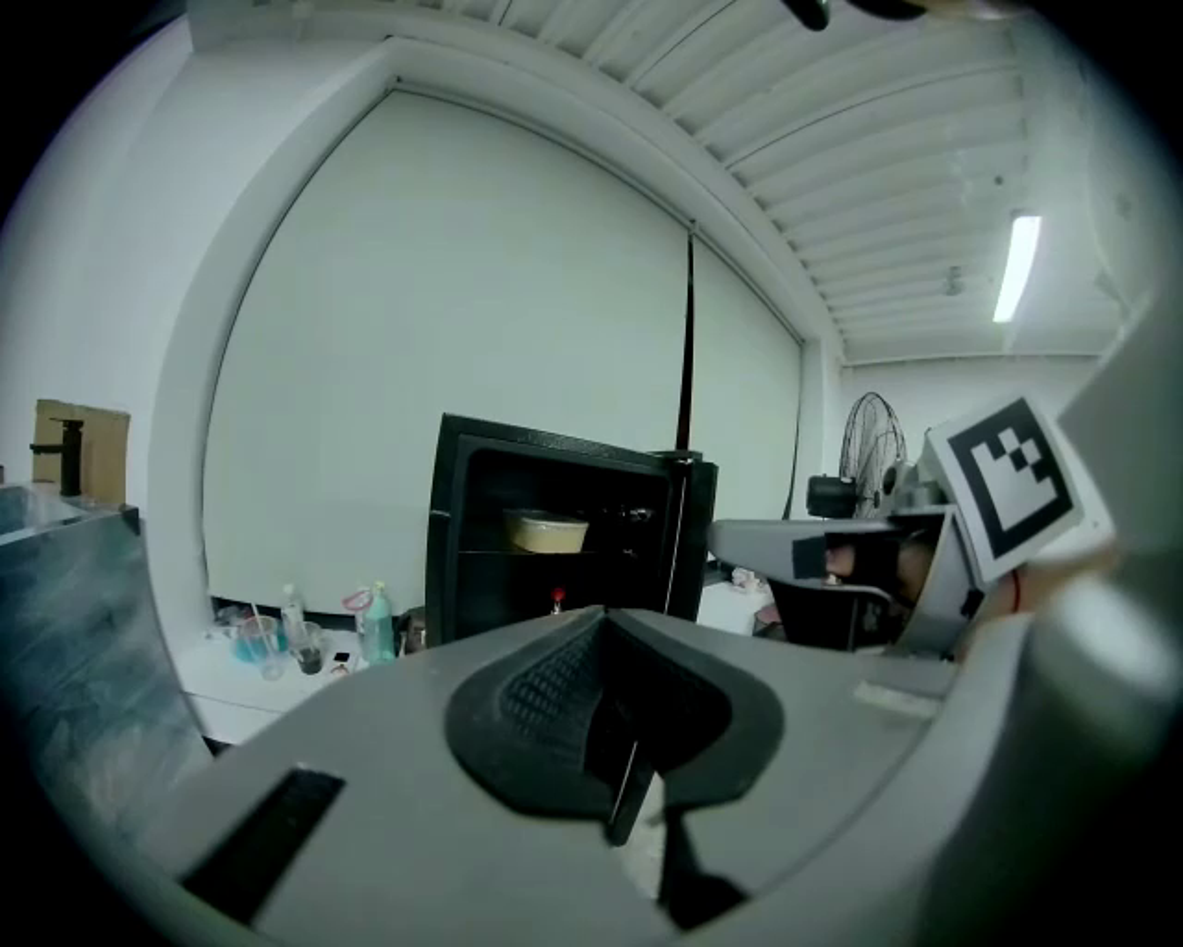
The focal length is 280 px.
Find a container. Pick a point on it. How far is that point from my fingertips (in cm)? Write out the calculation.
Where the fingertips would meet: pixel (613, 600), depth ≈ 11.0 cm
Container: pixel (546, 535), depth ≈ 40.5 cm
Forward = object depth - fingertip depth = 40.5 - 11.0 = 29.5 cm
Right of the fingertips ≈ -8.0 cm
Down from the fingertips ≈ 4.1 cm
Total distance = sqrt(forward^2 + right^2 + down^2) = sqrt(29.5^2 + (-8.0)^2 + 4.1^2) = 30.8 cm
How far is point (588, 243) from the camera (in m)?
0.992
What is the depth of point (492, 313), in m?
0.814
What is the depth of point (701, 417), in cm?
137.2
